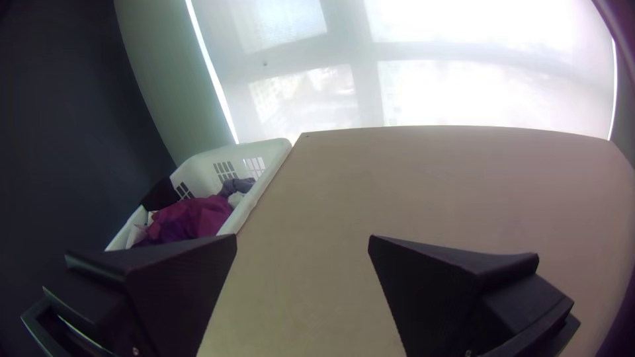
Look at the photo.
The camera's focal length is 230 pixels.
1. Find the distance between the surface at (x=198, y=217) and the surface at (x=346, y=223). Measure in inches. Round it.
They're about 14in apart.
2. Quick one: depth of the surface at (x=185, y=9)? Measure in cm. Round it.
63cm or so.
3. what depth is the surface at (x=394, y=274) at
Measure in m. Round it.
0.08m or so.
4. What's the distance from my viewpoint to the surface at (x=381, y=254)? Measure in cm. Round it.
About 9cm.
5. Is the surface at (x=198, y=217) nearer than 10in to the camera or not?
No
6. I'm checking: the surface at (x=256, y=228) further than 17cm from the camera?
Yes
